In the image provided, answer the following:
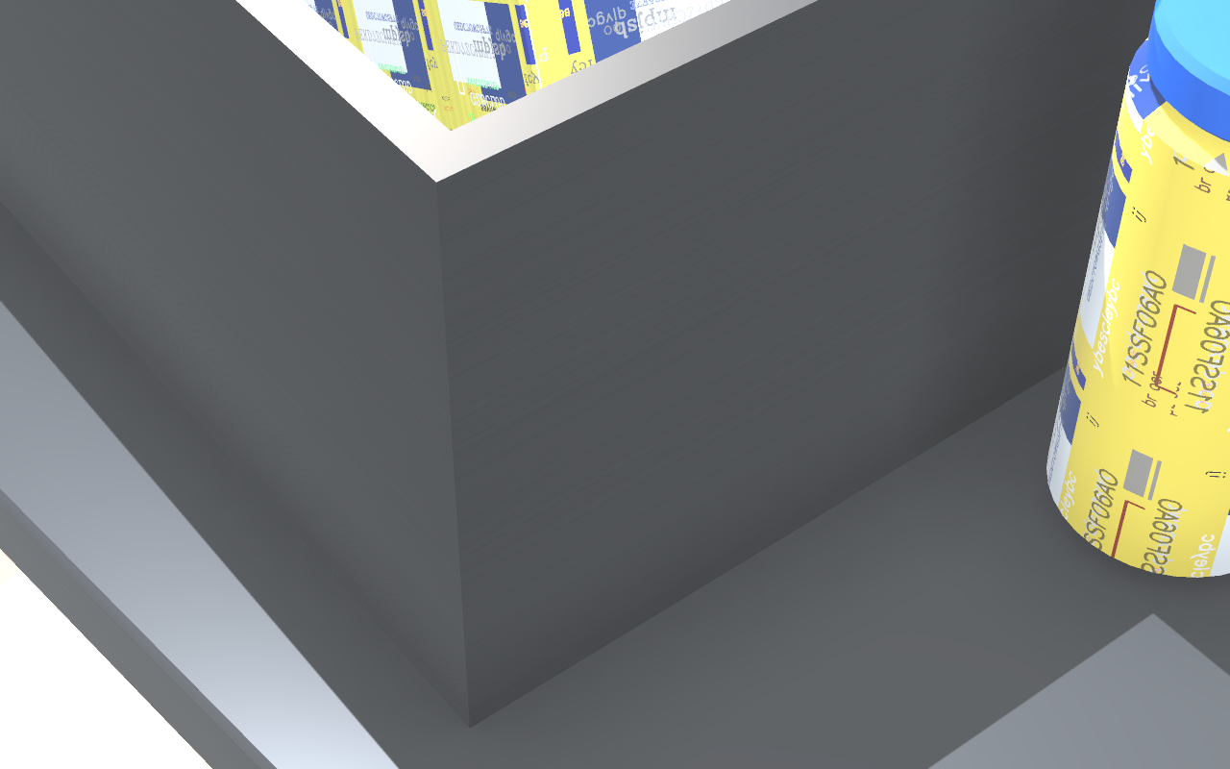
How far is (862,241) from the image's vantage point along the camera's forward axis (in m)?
0.53

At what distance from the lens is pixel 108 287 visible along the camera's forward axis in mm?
628

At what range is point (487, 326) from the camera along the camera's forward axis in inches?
18.11

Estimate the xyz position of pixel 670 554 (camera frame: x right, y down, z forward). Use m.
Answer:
(0.013, 0.041, 0.558)

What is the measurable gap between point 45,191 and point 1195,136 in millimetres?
318

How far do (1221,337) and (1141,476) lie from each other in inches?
2.03

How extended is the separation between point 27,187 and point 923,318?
259 mm

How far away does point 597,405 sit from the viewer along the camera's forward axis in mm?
501

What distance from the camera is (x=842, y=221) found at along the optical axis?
20.46 inches

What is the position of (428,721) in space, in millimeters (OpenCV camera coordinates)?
(-45, 80, 547)

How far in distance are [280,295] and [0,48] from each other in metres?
0.14

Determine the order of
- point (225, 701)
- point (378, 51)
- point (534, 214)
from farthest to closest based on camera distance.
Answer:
point (378, 51)
point (225, 701)
point (534, 214)

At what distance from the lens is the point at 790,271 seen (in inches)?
20.41

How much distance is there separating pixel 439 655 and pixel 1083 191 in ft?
0.66

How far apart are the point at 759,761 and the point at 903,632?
0.177 feet

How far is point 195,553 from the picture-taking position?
1.915ft

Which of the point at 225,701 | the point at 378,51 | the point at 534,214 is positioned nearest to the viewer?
the point at 534,214

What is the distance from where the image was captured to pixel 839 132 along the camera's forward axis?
49.8 centimetres

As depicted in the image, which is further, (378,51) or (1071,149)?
(378,51)

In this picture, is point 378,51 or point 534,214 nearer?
point 534,214

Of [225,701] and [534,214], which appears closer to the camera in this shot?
[534,214]

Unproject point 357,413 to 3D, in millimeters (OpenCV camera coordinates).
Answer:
(-58, 7, 513)

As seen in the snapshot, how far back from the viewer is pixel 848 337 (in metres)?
0.55
